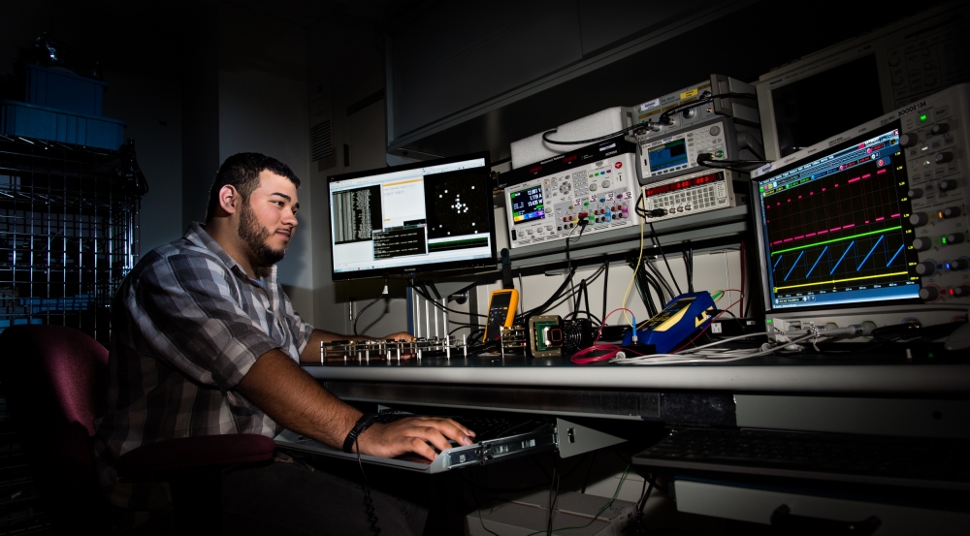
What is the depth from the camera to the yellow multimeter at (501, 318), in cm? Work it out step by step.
Opposite edges: (504, 288), (497, 340)
Real size across the line of sight ≈ 15.5 cm
Apparent size = sqrt((504 - 497)^2 + (340 - 288)^2) = 52 px
Focal length ≈ 550 px
Depth = focal length * real size / apparent size = 550 * 15.5 / 52 = 163.9 cm
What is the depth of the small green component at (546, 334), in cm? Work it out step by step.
Opposite edges: (547, 320), (547, 350)
Real size across the line of sight ≈ 7.2 cm
Apparent size = 350 - 320 = 30 px
Depth = focal length * real size / apparent size = 550 * 7.2 / 30 = 132.0 cm
